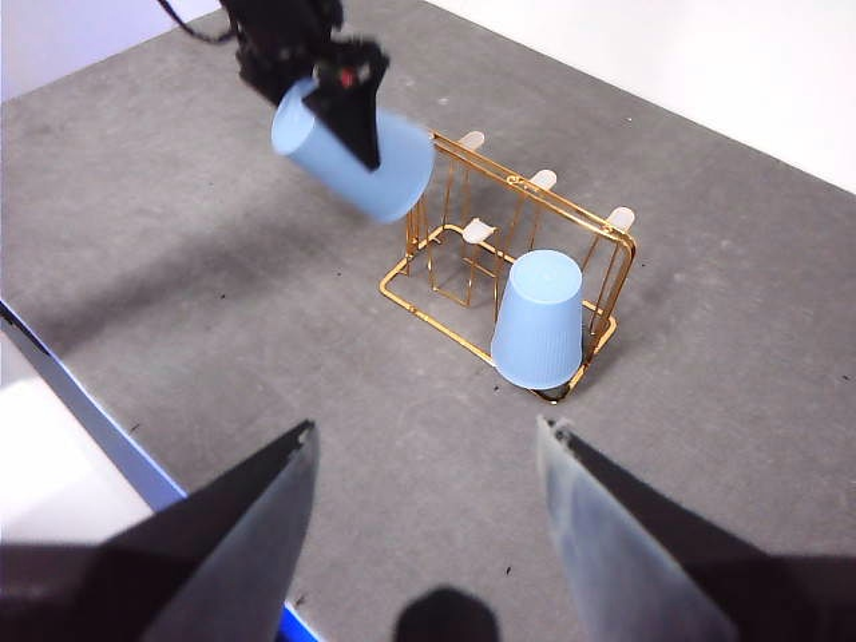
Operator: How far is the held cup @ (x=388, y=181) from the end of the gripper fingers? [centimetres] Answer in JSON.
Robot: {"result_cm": 36.8}
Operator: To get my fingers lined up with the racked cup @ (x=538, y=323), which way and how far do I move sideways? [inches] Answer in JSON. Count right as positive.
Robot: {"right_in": 3.1}
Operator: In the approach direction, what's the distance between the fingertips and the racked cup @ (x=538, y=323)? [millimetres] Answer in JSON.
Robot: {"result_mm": 316}
